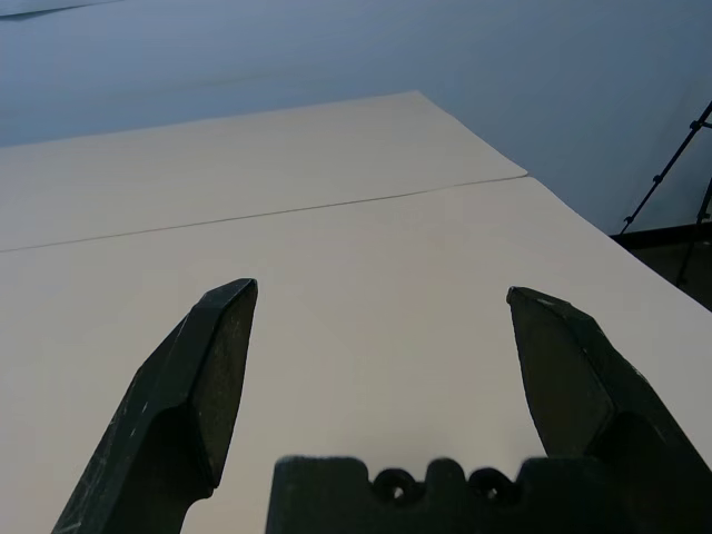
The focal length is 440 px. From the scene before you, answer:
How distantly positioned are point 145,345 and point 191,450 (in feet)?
0.828

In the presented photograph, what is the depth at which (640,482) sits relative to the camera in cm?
7.4

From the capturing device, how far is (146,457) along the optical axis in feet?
0.218

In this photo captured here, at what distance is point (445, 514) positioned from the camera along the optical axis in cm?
5.6

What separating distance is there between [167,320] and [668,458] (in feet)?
1.039

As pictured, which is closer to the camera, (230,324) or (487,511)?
(487,511)

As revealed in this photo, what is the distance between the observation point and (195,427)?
7.6cm

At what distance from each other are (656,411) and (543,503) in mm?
33

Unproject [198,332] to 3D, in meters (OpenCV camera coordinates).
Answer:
(-0.031, 0.013, 0.088)

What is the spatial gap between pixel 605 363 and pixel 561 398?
1.4 cm

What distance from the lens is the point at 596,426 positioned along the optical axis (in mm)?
79

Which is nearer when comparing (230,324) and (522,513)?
(522,513)

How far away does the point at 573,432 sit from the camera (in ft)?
0.287

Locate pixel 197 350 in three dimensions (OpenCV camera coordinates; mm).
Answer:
(-29, 16, 83)

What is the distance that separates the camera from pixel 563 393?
9.3 cm

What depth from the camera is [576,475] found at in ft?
0.199

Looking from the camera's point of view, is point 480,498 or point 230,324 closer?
point 480,498

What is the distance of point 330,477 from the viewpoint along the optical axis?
2.37 inches

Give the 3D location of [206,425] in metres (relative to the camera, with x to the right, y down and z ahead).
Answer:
(-0.027, 0.030, 0.081)

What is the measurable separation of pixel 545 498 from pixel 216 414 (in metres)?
0.061
